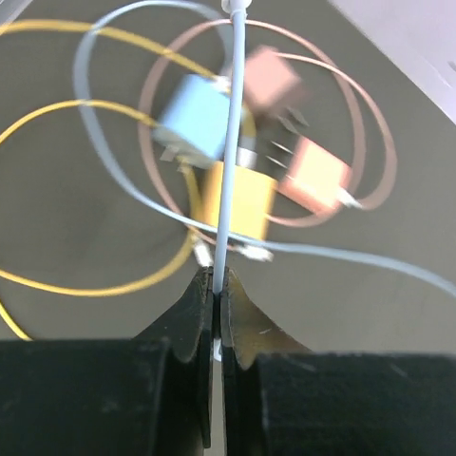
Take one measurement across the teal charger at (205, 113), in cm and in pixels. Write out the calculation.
True span ≈ 5.0 cm
Edges: (179, 155), (221, 88)
Span in the image = √((221 - 179)² + (155 - 88)²) = 79 px
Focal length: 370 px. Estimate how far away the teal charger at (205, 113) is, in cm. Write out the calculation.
Distance from the camera = focal length · true span / span in the image = 370 · 5.0 / 79 = 23.4 cm
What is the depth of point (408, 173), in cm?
33.6
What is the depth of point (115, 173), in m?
0.233
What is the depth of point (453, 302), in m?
0.342
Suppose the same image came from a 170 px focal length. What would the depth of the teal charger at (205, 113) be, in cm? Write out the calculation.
Distance from the camera = focal length · true span / span in the image = 170 · 5.0 / 79 = 10.8 cm
